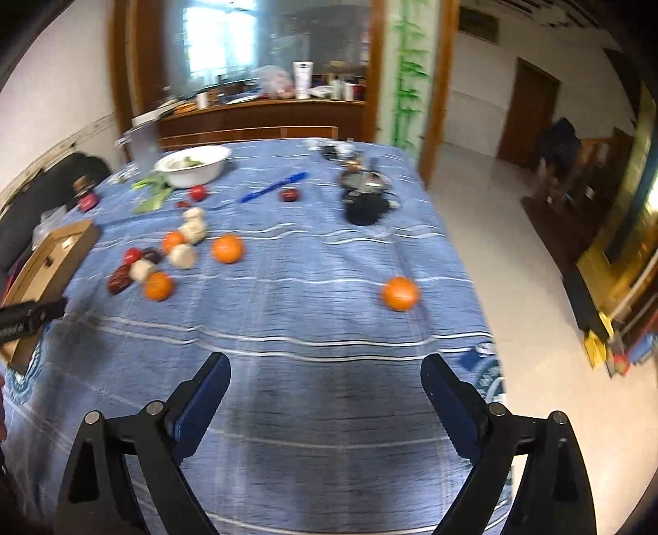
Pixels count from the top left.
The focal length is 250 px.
<question>Find the depth of pixel (214, 442).</question>
<answer>0.149 metres.</answer>
<question>What is the depth value of pixel (188, 461)?</question>
<answer>0.135 metres.</answer>
<question>Which one's nearer, pixel (452, 198) or pixel (531, 341)?</question>
<answer>Pixel (531, 341).</answer>
<question>Which is at a greater distance from the camera, pixel (323, 471) or pixel (401, 412)?</question>
<answer>Pixel (401, 412).</answer>
<question>does pixel (504, 398) sit further than 0.1 metres away from the lens
Return a boolean.</question>
<answer>True</answer>
